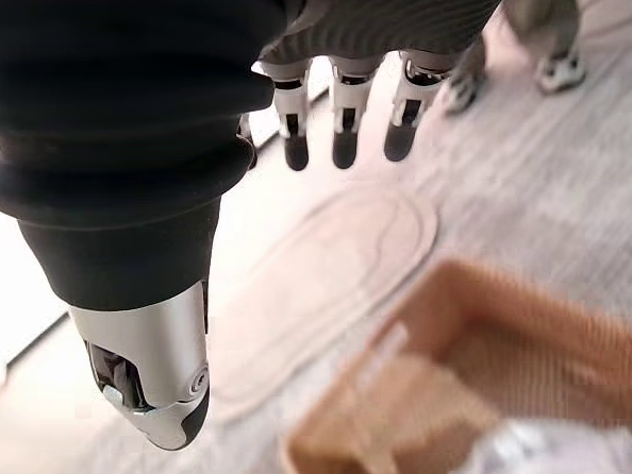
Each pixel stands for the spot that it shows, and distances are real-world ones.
What is the direct line distance between the spot at <245, 437> and the spot at <405, 26>? Straight line: 73.5 cm.
Checking: how far is the spot at <405, 26> from my camera right now? 8.9 cm.
Does the spot at <589, 51> appear deeper in the image than the spot at <568, 269>? yes
does the spot at <296, 442> sit closer to the lens than the spot at <546, 35> does yes
How far away from the viewer does the spot at <416, 208> sit? Estimated at 83.2 cm.
